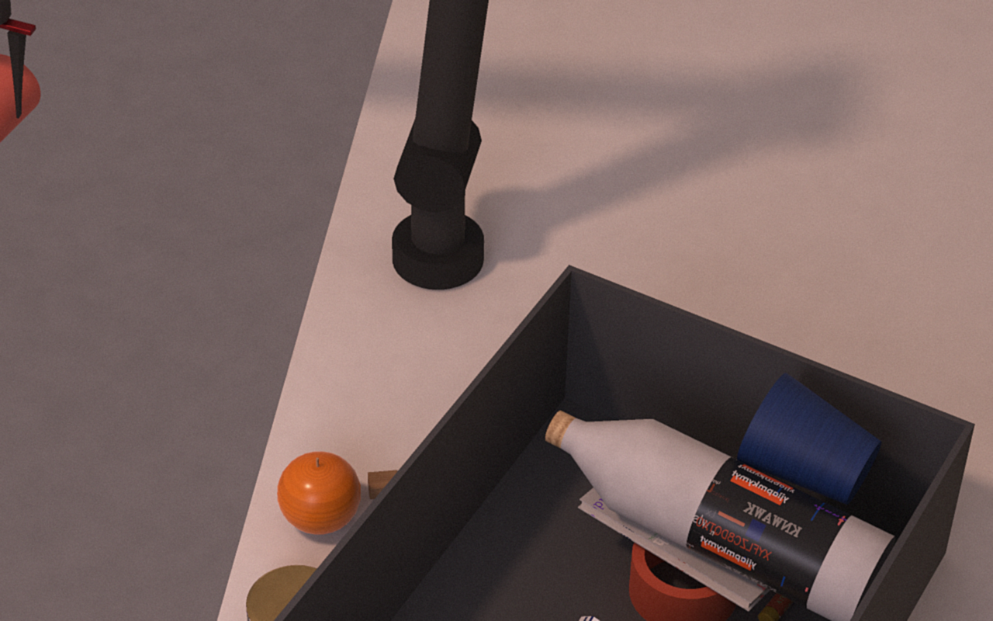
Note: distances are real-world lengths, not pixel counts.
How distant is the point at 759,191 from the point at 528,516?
1.758 feet

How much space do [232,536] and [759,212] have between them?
1.142m

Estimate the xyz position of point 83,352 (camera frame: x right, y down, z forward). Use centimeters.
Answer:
(-63.3, 6.5, 358.3)

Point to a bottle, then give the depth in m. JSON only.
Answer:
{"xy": [728, 511], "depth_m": 1.981}

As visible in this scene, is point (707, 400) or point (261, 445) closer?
point (707, 400)

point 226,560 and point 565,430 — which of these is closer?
point 565,430

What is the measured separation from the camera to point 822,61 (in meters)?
2.678

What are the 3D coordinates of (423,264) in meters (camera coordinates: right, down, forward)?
(-0.073, -0.047, 2.363)

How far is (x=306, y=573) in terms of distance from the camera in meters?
2.063

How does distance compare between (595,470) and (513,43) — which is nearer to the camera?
(595,470)

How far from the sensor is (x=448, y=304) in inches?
93.31

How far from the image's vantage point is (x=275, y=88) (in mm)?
4071

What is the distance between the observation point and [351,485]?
211.2cm

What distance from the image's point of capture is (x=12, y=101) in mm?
2397

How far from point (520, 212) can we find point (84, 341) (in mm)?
1314

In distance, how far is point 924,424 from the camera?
6.711ft

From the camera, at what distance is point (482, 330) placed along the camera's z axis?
92.27 inches

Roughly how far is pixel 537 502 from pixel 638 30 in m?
0.752
